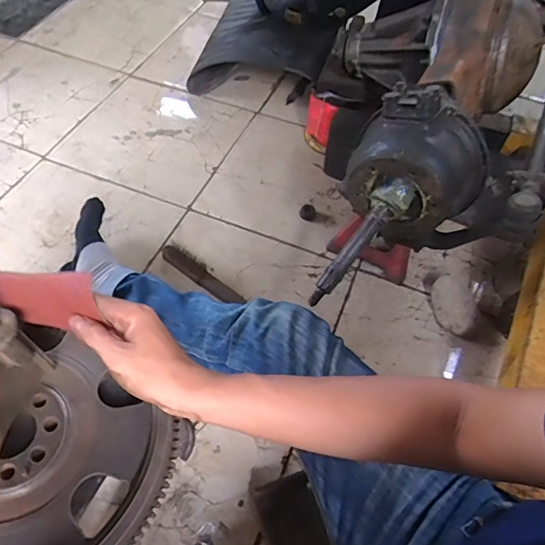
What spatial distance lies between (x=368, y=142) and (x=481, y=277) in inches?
19.86

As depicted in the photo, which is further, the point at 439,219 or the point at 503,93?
the point at 503,93

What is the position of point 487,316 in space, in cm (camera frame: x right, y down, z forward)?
(42.5, 8.8, 94.5)

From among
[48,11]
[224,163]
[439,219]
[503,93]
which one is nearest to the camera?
[439,219]

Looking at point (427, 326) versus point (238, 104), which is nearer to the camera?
point (427, 326)

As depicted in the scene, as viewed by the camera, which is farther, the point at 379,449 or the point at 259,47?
the point at 259,47

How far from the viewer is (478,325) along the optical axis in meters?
0.900

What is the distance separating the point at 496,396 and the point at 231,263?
68.6 cm

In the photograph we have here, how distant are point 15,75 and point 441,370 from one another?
52.49 inches

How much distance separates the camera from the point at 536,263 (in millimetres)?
820

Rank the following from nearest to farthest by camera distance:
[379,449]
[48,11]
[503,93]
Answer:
[379,449], [503,93], [48,11]

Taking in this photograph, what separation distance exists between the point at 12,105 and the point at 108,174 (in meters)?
0.377

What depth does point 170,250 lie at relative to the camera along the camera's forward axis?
37.87 inches

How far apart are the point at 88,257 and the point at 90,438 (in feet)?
1.561

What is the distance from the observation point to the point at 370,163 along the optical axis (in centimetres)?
65.5

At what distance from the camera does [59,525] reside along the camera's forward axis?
391mm

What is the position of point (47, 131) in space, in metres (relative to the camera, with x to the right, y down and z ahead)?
(-0.579, -0.361, 1.168)

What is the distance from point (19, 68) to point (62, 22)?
0.257 m

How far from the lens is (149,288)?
790mm

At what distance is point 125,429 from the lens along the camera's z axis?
1.458 feet

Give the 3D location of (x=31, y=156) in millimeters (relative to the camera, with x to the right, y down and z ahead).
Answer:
(-593, -285, 1112)

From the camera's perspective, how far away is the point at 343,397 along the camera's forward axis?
38.5cm

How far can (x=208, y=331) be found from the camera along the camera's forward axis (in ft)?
2.267
